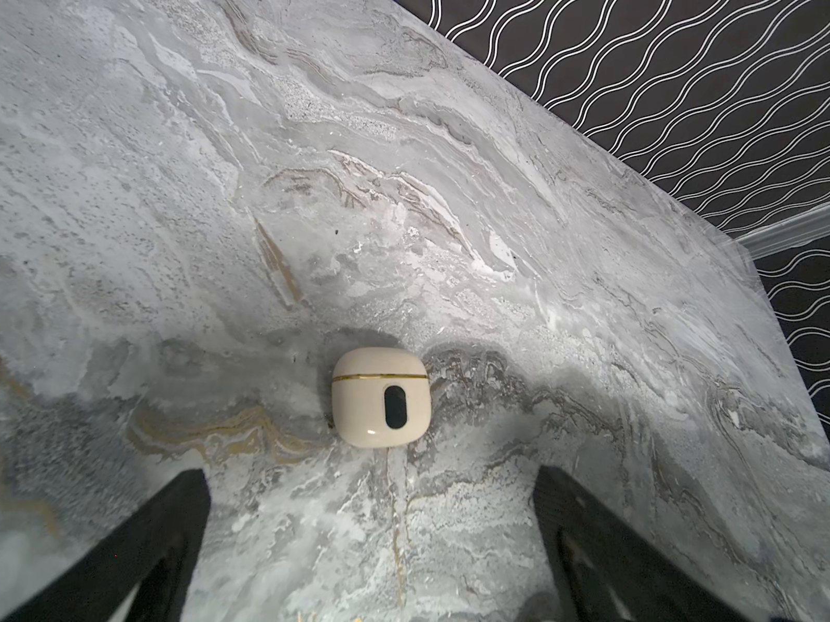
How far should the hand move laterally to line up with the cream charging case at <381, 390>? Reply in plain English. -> 0.5 cm right, roughly.
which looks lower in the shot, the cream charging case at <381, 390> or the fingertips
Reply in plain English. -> The fingertips are lower in the shot.
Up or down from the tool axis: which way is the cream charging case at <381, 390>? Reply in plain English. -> You'd move down.
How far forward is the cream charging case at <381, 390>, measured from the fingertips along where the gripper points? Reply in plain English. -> Approx. 6.9 cm.
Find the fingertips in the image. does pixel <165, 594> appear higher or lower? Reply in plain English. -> Pixel <165, 594> is lower in the image.
